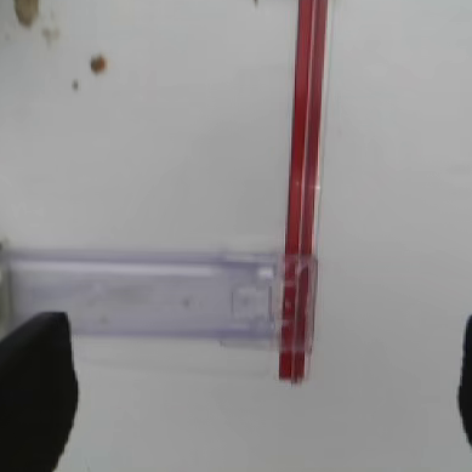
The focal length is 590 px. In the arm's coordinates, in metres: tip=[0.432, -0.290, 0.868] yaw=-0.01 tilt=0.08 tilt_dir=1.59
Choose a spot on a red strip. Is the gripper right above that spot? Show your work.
Red strip: pixel (302, 166)
Spot straight below the gripper: (267, 202)
Gap right in the image: about 0.013 m
Gap up in the image: about 0.014 m
Image right, in the arm's axes = (cos(yaw), sin(yaw)) = (cos(-0.01), sin(-0.01)) = (1.000, -0.010)
Image up, in the arm's axes = (-sin(yaw), cos(yaw)) = (0.010, 1.000)
Move = gap right * image right + gap up * image up = 0.013 * (1.000, -0.010) + 0.014 * (0.010, 1.000) = (0.013, 0.014) m
Goal = tip + move = (0.432, -0.290) + (0.013, 0.014) = (0.445, -0.276) m
Distance to move = sqrt(0.013^2 + 0.014^2) = 0.019 m
Lined up (within 0.02 m)? 0.019 < 0.02, so yes
